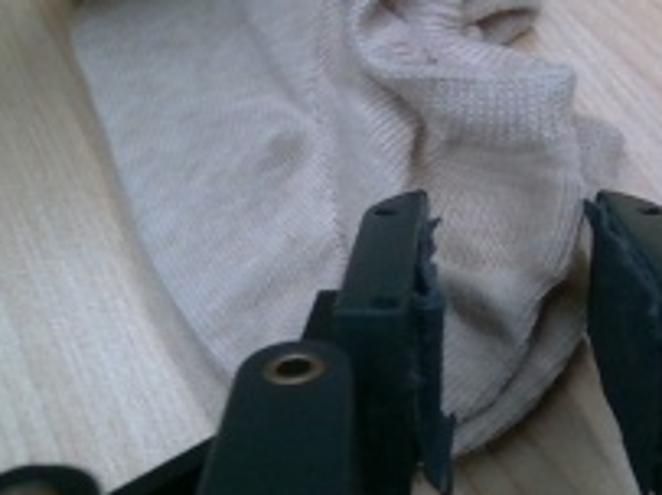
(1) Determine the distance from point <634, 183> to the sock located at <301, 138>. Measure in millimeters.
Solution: 59
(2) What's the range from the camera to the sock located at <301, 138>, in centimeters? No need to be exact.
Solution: 11
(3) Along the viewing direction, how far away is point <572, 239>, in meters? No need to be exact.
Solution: 0.09
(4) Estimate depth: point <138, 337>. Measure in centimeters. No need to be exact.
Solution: 12
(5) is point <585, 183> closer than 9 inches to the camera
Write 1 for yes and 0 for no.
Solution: 1
